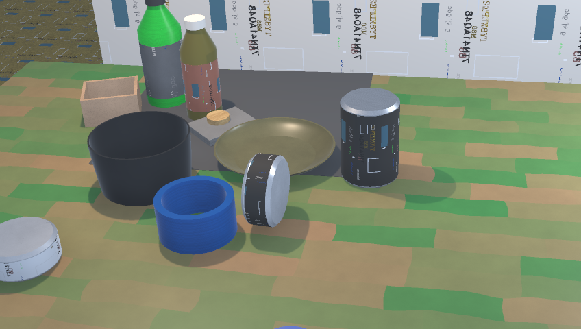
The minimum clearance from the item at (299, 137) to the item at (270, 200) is 1 in.
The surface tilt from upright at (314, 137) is 61 degrees.
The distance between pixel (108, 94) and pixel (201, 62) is 7 in.
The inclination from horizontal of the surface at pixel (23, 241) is 0 degrees.
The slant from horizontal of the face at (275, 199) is 90 degrees.
